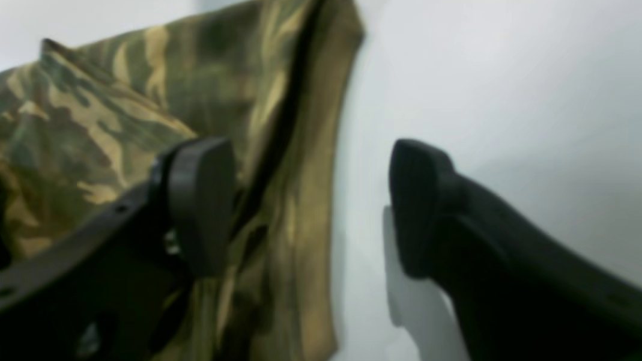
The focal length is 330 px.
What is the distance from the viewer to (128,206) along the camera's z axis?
0.253 feet

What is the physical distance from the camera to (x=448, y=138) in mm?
144

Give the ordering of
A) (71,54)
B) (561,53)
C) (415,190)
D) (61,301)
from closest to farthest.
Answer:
(61,301)
(415,190)
(561,53)
(71,54)

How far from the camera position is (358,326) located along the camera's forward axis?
0.508 ft

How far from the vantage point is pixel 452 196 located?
0.253 feet

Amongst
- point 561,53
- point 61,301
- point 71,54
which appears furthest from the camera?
point 71,54

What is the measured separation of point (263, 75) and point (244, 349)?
0.138 m

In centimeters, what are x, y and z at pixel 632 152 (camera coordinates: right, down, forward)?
(11.1, -1.0, 12.0)

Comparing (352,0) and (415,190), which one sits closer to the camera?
(415,190)

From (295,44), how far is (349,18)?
0.094ft

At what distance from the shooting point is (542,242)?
6.4cm

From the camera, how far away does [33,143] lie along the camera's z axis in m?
0.219

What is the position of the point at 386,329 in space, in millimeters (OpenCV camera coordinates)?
(30, 68, 151)

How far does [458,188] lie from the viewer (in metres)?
0.078

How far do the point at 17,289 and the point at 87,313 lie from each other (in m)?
0.013

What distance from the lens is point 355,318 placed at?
155 mm

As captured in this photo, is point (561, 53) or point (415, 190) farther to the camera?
point (561, 53)

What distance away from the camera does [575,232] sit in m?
0.127

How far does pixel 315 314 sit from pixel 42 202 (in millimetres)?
208

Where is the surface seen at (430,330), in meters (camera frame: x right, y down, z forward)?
(0.047, 0.065, 0.144)

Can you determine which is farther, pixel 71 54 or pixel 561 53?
pixel 71 54

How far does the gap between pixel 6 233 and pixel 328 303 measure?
236mm

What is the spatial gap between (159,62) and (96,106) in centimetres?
5.2
